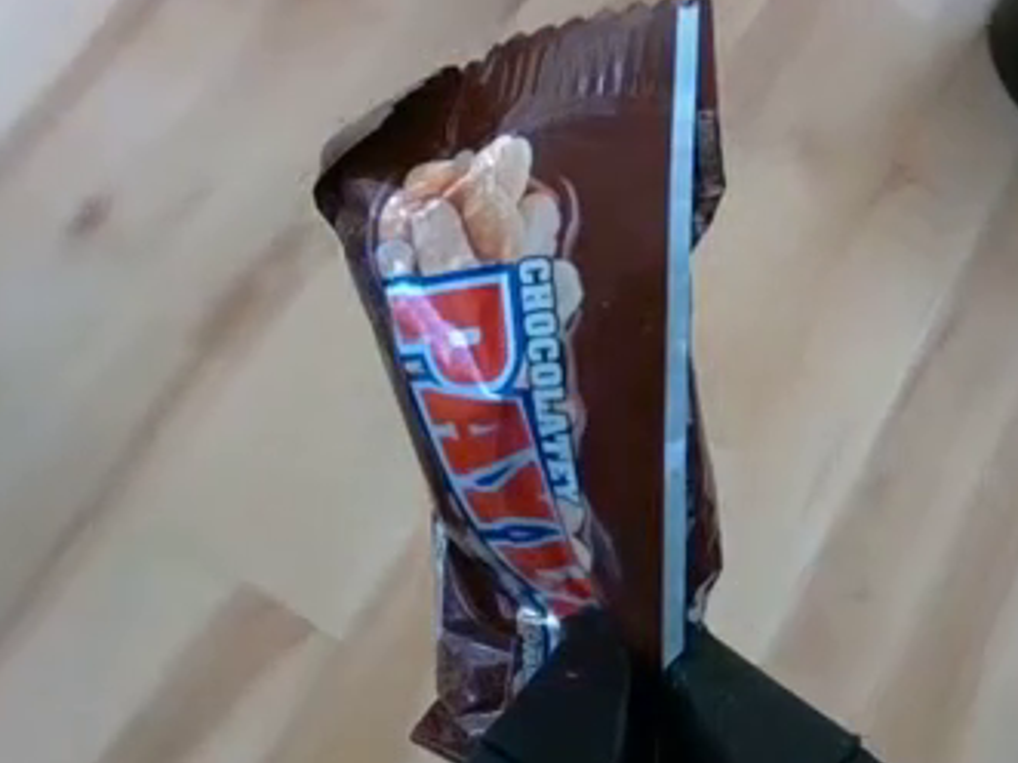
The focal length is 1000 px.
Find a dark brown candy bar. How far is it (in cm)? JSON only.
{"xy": [518, 189], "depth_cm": 9.1}
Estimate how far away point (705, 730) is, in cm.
7.9
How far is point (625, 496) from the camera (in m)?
0.10
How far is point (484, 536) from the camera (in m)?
0.11
